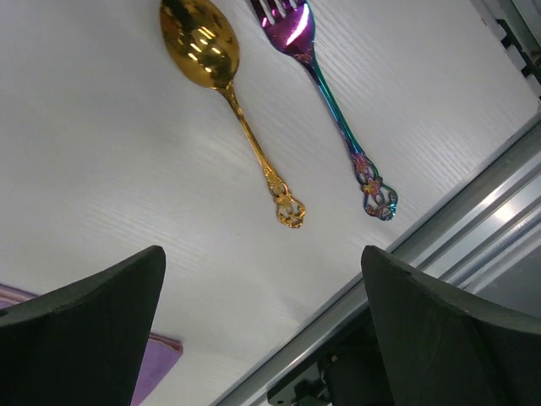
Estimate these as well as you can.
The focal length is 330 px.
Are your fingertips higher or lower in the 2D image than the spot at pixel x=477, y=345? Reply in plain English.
In the 2D image, the fingertips appear higher than the spot at pixel x=477, y=345.

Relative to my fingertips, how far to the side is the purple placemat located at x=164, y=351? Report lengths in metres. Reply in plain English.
To line the gripper up with the purple placemat located at x=164, y=351, it needs to move 0.091 metres to the left.

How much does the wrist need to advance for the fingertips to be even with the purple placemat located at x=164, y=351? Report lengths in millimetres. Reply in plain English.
The forward distance from the fingertips along the tool axis to the purple placemat located at x=164, y=351 is 9 millimetres.

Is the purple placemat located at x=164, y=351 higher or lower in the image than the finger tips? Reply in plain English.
In the image, the purple placemat located at x=164, y=351 appears lower than the finger tips.

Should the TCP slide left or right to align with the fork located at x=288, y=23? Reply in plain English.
To reach the fork located at x=288, y=23, the hand has to go right.

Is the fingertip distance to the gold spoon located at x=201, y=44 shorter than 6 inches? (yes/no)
Yes.

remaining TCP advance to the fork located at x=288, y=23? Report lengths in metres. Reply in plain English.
Along where the gripper points, the separation between its tips and the fork located at x=288, y=23 is 0.107 metres.

